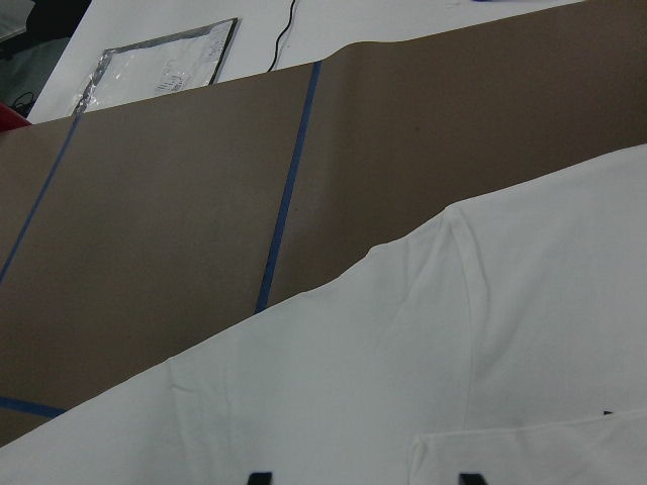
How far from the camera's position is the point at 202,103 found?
576 mm

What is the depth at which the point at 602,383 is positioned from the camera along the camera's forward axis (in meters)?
0.274

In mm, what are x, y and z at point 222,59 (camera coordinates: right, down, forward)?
(-172, -307, 789)

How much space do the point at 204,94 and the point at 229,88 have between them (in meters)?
0.039

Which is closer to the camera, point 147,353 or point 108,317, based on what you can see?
point 147,353

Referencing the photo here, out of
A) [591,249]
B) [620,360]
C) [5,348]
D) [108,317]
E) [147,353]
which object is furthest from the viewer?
[5,348]

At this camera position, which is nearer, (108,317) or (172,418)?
(172,418)

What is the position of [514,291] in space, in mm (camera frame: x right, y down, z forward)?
(129, 35, 319)

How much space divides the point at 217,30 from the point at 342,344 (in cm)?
69.5

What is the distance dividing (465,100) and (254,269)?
0.239 metres

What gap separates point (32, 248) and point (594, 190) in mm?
616

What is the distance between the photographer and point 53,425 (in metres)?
0.438

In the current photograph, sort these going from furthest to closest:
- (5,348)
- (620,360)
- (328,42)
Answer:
(328,42) → (5,348) → (620,360)

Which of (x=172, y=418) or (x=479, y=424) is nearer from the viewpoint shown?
(x=479, y=424)

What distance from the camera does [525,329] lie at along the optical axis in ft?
1.002

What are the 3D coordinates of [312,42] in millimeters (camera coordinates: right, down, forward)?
(-18, -297, 699)

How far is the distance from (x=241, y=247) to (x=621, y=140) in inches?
12.64

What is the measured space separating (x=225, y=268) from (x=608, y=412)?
31.6 cm

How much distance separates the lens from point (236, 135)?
520 millimetres

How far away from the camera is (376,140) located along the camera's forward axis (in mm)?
432

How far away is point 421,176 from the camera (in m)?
0.394

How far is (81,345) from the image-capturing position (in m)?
0.472

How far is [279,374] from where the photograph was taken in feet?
1.199
